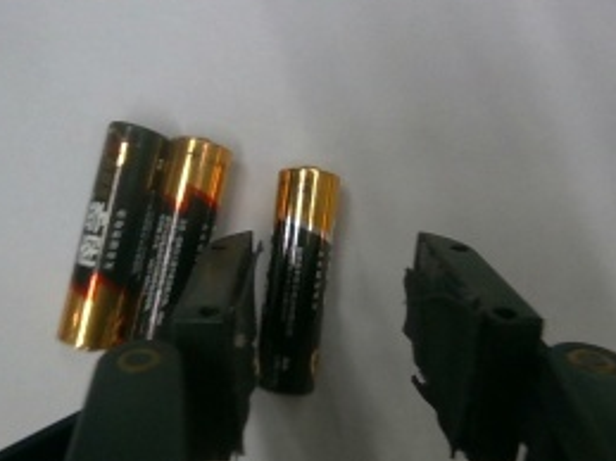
(1) Pick the farther one: the spot at pixel <172, 150> or the spot at pixel <612, 24>. Return JSON.
Solution: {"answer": "spot at pixel <612, 24>"}
(2) What's the range from the camera to the spot at pixel <29, 136> in cm? Return JSON.
Solution: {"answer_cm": 12.1}
(3) How much is the distance from the spot at pixel <612, 24> to the spot at pixel <177, 295> in cm? Return JSON.
Solution: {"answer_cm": 12.7}
(4) Estimate the distance between the camera and the spot at pixel <438, 53>. Measure in cm. Return JSON.
Solution: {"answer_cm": 13.2}
(5) Estimate how far from the lens the spot at pixel <498, 390> is. Measure in cm. Return JSON.
Solution: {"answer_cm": 7.4}
(6) Determine the distance from the spot at pixel <438, 53> to the spot at pixel <172, 150>. Measure in cm. Return JSON.
Solution: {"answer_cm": 7.0}
(7) Is the spot at pixel <177, 295> in excess of 20 cm from the lens? Return JSON.
Solution: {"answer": false}
